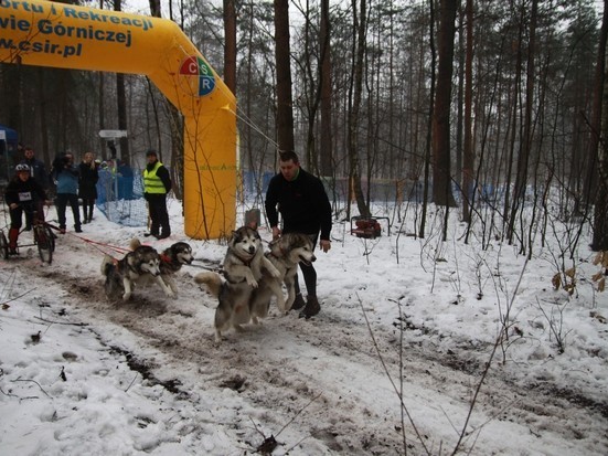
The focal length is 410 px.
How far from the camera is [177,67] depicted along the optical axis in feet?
25.8

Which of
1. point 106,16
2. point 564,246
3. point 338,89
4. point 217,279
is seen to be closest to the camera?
point 217,279

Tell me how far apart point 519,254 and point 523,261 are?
0.53 m

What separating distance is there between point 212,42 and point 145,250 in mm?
24581

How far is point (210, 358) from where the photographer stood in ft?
12.4

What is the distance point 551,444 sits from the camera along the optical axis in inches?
105

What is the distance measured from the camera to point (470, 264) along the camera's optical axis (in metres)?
6.77

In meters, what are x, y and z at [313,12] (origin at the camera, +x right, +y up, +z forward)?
(0.36, 7.95, 15.11)

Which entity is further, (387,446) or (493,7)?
(493,7)

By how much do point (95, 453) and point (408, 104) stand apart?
3406 cm

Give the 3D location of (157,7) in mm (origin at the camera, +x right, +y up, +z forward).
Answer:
(-4095, 6151, 11230)

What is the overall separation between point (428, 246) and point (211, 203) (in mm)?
4521

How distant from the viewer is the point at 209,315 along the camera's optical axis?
4.83 metres

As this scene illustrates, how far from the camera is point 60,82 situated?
1899 centimetres

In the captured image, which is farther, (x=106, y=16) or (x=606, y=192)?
(x=106, y=16)

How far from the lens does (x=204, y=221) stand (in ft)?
27.6

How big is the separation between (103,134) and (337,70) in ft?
25.2

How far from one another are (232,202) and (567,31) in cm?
1594

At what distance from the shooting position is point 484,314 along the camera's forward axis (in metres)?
4.55

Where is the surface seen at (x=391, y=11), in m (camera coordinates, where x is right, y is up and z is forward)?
(3.62, 9.01, 17.15)

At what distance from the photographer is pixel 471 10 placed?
15.1m

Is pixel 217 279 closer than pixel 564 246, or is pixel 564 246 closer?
pixel 217 279

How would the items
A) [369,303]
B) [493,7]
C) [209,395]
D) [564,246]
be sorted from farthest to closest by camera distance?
[493,7] > [564,246] > [369,303] > [209,395]
